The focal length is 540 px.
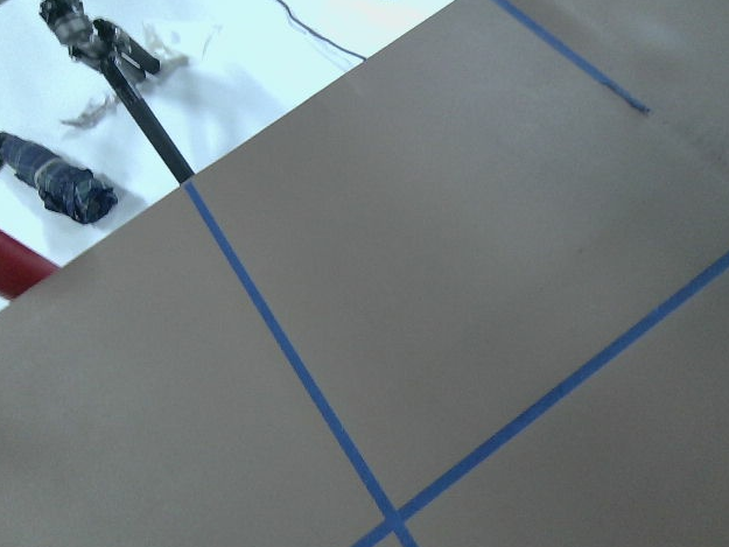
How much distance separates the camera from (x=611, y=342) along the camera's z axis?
43.3 centimetres

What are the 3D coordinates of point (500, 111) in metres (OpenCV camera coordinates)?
(0.136, -0.162, 0.543)

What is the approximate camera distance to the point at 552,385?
429mm

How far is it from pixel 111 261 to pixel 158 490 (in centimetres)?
23.7

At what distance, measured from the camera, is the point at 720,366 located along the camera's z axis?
41.0 centimetres

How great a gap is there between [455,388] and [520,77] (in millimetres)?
328

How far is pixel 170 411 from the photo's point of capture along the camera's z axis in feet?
1.577

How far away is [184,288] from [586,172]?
0.395 meters

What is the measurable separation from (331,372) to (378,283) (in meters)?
0.090

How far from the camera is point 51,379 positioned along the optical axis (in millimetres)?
516

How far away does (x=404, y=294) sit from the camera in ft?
1.588

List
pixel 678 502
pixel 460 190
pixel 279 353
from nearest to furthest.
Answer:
pixel 678 502
pixel 279 353
pixel 460 190

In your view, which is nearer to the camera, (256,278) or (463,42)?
(256,278)

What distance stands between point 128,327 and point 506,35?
1.610 feet

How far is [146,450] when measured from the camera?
1.543 feet

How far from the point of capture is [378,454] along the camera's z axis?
43.2 cm

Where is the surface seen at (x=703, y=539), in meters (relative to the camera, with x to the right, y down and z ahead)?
(0.233, 0.183, 0.367)

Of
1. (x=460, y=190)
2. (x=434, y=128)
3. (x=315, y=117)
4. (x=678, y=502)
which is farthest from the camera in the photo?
(x=315, y=117)

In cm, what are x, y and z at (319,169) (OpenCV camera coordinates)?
(-4.7, -10.6, 55.6)

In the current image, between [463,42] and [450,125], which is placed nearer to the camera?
[450,125]

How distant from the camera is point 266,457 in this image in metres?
0.448

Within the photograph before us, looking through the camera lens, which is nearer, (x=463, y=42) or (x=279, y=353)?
(x=279, y=353)

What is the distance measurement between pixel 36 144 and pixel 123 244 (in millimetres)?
393
